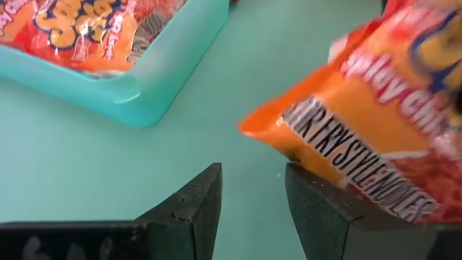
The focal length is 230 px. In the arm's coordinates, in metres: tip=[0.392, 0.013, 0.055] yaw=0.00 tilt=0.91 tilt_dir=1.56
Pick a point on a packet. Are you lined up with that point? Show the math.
Packet: at (356, 123)
Spot straight below the gripper: (247, 208)
Offset right in the picture ≈ 0.039 m
Offset up in the picture ≈ 0.009 m
Picture right, in the arm's axes = (cos(yaw), sin(yaw)) = (cos(0.00), sin(0.00)) = (1.000, 0.000)
Picture up, in the arm's axes = (-sin(yaw), cos(yaw)) = (0.000, 1.000)
Move = offset right * picture right + offset up * picture up = 0.039 * (1.000, 0.000) + 0.009 * (0.000, 1.000) = (0.039, 0.009) m
Goal = tip + move = (0.392, 0.013) + (0.039, 0.009) = (0.431, 0.022) m
Length of the move = sqrt(0.039^2 + 0.009^2) = 0.040 m
Lined up (within 0.02 m)? 0.040 >= 0.02, so no
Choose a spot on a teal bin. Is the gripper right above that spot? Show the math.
Teal bin: at (132, 97)
Spot straight below the gripper: (247, 208)
Offset right in the picture ≈ -0.075 m
Offset up in the picture ≈ 0.058 m
Picture right, in the arm's axes = (cos(yaw), sin(yaw)) = (cos(0.00), sin(0.00)) = (1.000, 0.000)
Picture up, in the arm's axes = (-sin(yaw), cos(yaw)) = (0.000, 1.000)
Move = offset right * picture right + offset up * picture up = -0.075 * (1.000, 0.000) + 0.058 * (0.000, 1.000) = (-0.075, 0.058) m
Goal = tip + move = (0.392, 0.013) + (-0.075, 0.058) = (0.317, 0.071) m
Length of the move = sqrt((-0.075)^2 + 0.058^2) = 0.095 m
Lined up (within 0.02 m)? 0.095 >= 0.02, so no
